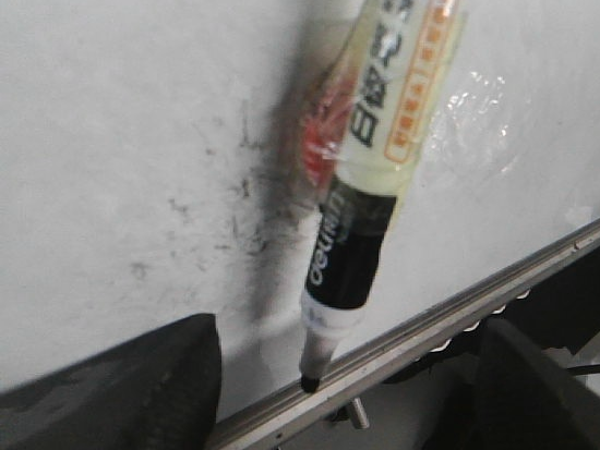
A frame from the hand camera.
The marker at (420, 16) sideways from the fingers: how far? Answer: 0.012 meters right.
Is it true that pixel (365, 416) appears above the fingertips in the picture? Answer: No.
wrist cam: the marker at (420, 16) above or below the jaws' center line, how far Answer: 0.069 meters up.
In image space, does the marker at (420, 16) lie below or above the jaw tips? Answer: Above.
